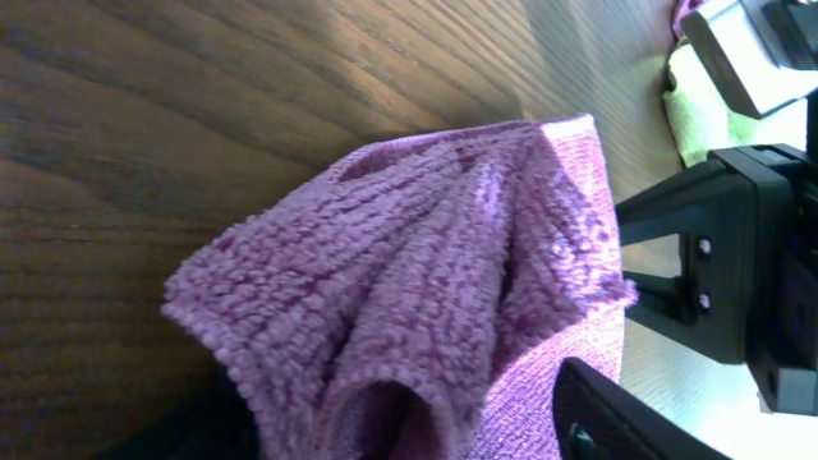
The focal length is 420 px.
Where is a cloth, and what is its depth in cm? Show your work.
Location: (430, 266)
Endpoints: (199, 341), (621, 275)
Span in pixels = sqrt((621 - 199)**2 + (341 - 275)**2) = 427 px
Real span ~ 7.8 cm
Distance = focal length * real span / span in pixels = 420 * 7.8 / 427 = 7.7 cm
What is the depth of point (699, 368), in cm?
47.3
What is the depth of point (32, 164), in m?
0.074
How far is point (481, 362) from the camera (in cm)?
7.2
